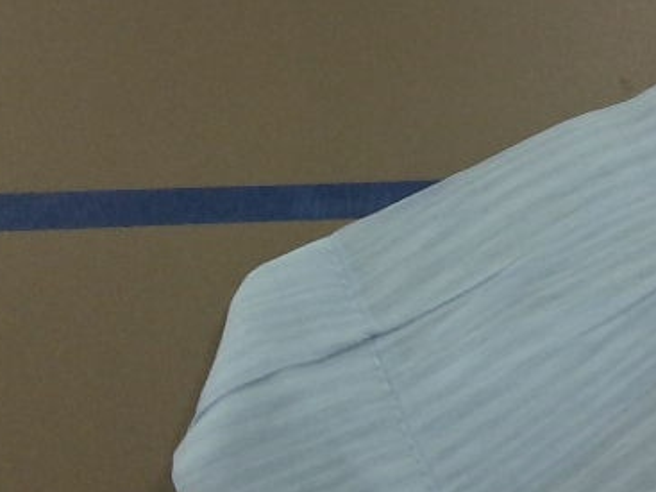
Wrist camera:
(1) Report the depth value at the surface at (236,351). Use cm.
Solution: 18.3
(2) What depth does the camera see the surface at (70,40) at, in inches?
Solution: 8.7
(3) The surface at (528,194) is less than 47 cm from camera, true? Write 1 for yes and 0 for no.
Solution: 1
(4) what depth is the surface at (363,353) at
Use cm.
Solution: 18.3
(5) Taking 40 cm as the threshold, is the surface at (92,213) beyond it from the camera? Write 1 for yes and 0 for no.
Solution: 0
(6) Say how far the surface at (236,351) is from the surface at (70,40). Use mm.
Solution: 97
